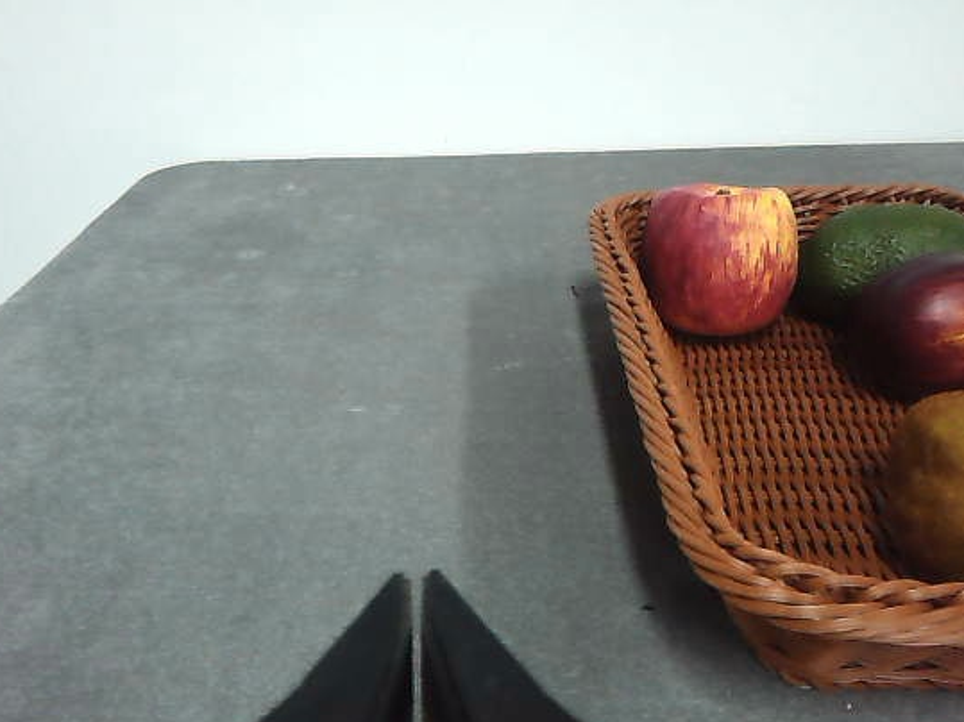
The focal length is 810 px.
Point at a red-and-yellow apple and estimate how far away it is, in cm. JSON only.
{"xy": [721, 260], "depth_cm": 35.8}
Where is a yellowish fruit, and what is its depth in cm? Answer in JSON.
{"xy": [934, 486], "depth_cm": 24.6}
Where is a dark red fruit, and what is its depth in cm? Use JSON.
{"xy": [923, 320], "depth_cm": 31.7}
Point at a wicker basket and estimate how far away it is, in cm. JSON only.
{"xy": [673, 435], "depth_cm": 25.6}
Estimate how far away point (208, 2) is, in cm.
65.1
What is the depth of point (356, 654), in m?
0.096
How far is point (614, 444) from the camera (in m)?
0.345
